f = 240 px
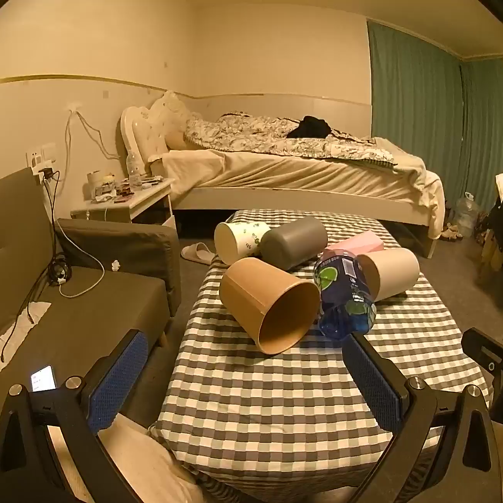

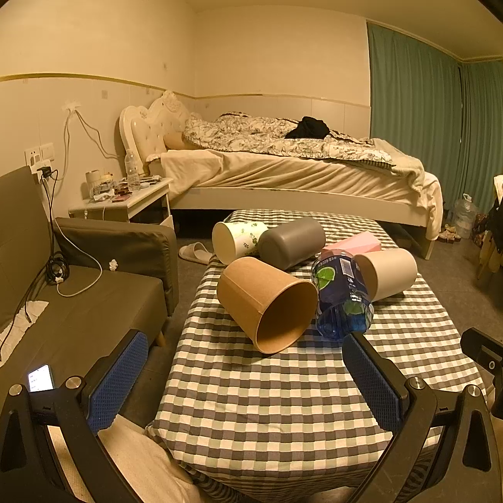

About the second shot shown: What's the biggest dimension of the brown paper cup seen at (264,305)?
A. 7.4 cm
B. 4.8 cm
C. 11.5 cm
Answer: C
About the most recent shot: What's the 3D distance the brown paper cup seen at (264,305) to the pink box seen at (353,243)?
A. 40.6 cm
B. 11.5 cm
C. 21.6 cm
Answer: C
